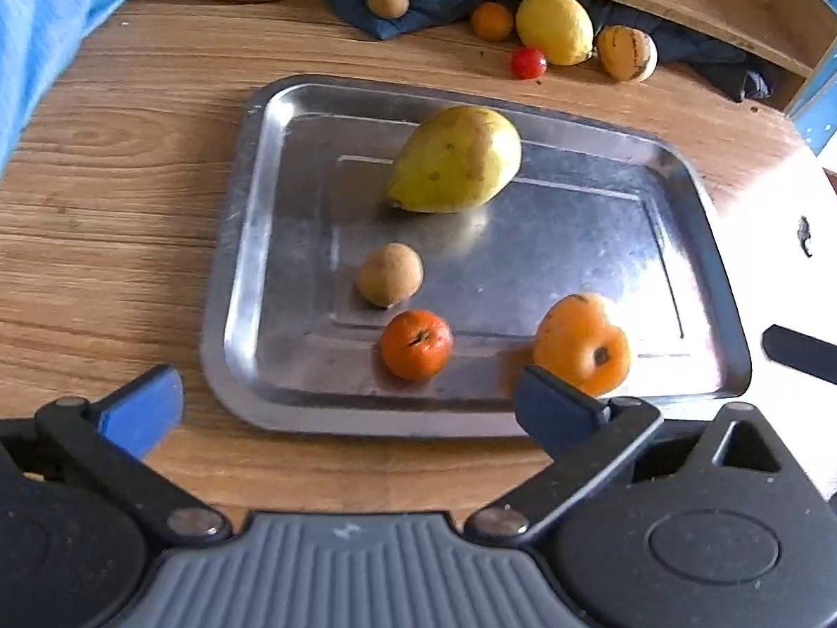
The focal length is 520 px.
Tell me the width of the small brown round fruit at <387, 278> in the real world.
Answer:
1.2 inches
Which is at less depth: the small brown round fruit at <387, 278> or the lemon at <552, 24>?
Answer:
the small brown round fruit
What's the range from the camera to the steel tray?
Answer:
11.6 inches
